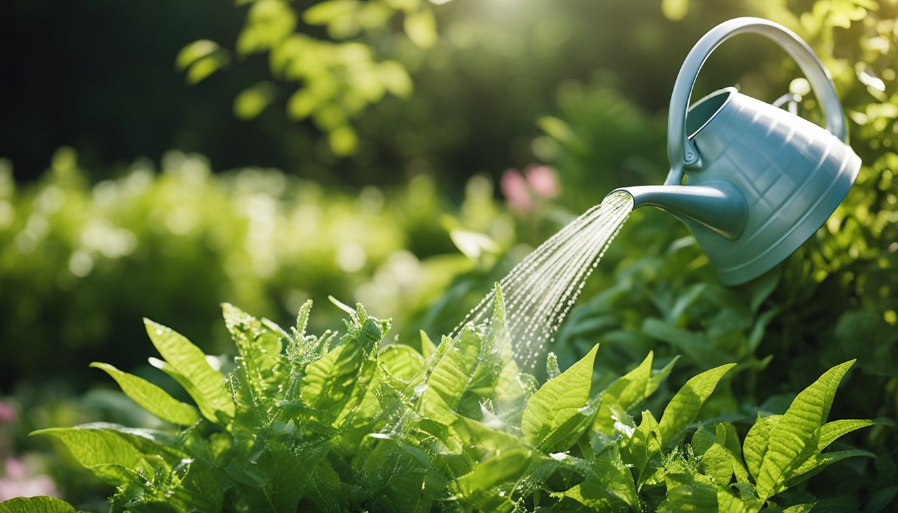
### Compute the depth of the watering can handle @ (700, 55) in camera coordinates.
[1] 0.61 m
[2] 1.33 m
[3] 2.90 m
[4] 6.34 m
[2]

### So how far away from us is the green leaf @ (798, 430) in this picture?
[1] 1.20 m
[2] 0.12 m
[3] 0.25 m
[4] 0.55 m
[1]

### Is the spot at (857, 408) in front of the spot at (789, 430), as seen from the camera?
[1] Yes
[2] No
[2]

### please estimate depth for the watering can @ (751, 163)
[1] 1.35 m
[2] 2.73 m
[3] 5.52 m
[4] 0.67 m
[1]

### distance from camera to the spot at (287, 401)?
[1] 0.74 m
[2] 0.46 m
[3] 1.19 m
[3]

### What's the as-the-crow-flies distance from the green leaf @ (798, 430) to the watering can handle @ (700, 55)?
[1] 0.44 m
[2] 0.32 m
[1]

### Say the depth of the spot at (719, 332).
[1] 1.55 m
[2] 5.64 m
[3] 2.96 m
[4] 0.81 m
[1]

